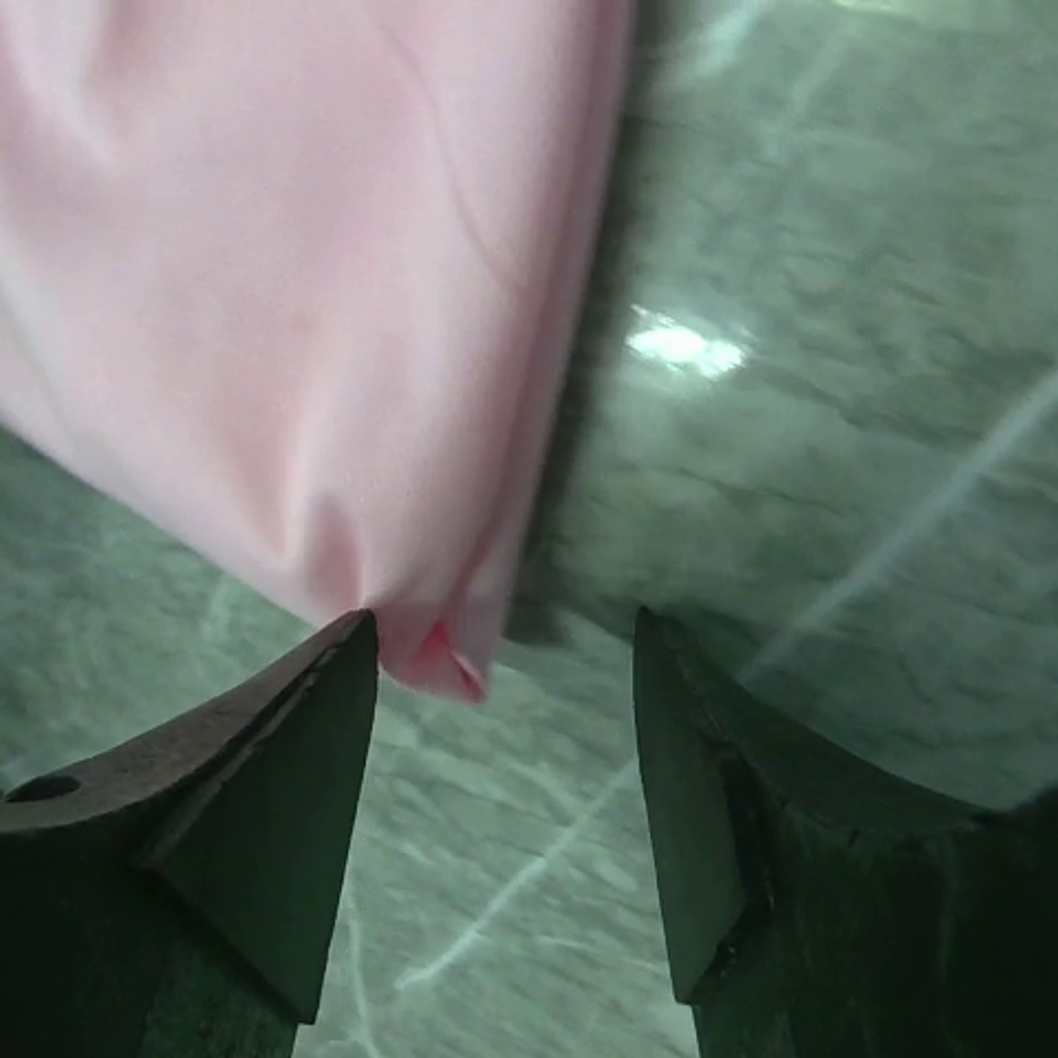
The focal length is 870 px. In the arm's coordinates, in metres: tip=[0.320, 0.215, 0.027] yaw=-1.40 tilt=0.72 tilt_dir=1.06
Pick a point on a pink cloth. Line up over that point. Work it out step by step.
Pink cloth: at (243, 252)
Where the gripper would land: (550, 595)
Offset right in the image ~ -0.049 m
Offset up in the image ~ 0.060 m
Image right, in the arm's axes = (cos(yaw), sin(yaw)) = (cos(-1.40), sin(-1.40)) = (0.170, -0.985)
Image up, in the arm's axes = (-sin(yaw), cos(yaw)) = (0.985, 0.170)
Move = offset right * image right + offset up * image up = -0.049 * (0.170, -0.985) + 0.060 * (0.985, 0.170) = (0.051, 0.058) m
New position = tip + move = (0.320, 0.215) + (0.051, 0.058) = (0.371, 0.273) m
Distance to move = sqrt(0.051**2 + 0.058**2) = 0.077 m
Already lined up (within 0.02 m)? 0.077 >= 0.02, so no
